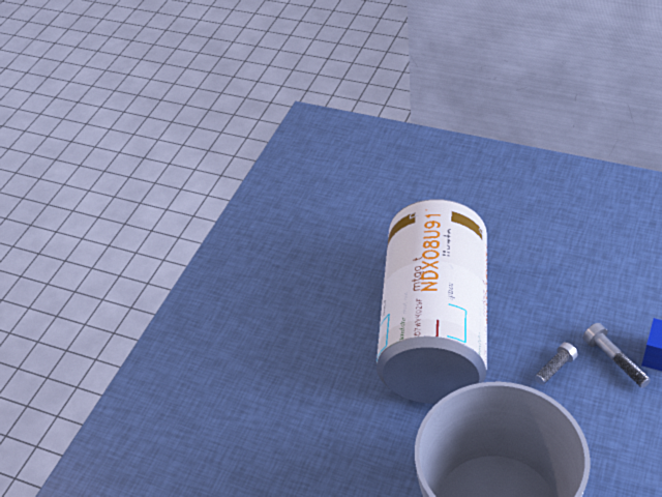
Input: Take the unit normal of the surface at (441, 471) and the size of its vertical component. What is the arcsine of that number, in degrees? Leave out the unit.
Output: 11
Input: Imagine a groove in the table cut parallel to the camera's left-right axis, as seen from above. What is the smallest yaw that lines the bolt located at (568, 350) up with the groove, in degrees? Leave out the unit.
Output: 44
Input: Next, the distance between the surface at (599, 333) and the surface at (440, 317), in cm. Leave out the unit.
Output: 11.8
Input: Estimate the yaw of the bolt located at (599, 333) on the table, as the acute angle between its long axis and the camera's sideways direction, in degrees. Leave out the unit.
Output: 59
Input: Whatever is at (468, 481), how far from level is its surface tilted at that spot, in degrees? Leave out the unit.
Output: 0
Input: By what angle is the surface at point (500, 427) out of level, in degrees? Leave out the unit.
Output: 81
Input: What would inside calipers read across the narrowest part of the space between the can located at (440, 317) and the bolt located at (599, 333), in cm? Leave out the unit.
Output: 6.5
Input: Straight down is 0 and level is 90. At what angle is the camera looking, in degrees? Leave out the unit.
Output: 43
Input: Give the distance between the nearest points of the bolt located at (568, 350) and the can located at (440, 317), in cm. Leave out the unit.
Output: 3.6
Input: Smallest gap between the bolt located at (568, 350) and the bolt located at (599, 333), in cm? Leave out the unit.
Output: 1.1
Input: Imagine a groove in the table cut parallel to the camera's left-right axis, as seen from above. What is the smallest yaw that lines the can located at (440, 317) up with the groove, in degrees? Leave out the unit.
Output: 84
